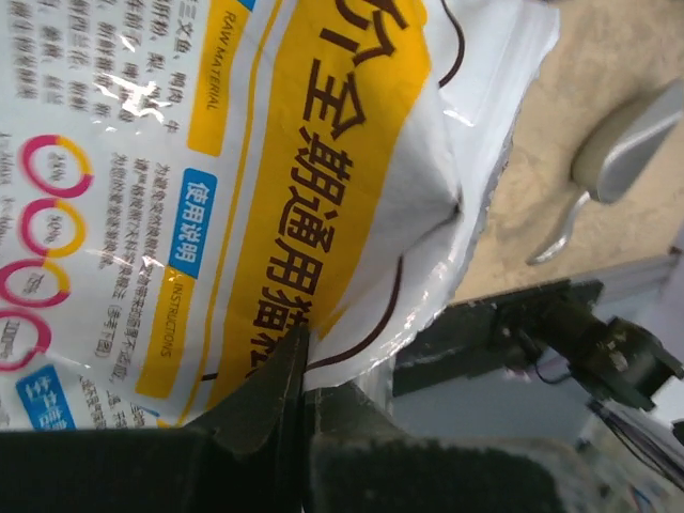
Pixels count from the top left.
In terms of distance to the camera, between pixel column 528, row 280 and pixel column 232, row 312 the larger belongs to pixel column 528, row 280.
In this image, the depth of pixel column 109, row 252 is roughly 14.3 centimeters.
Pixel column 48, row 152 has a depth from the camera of 13.6 centimeters.
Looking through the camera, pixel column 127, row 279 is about 14.4 centimeters away.
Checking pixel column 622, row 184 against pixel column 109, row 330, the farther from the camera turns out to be pixel column 622, row 184.
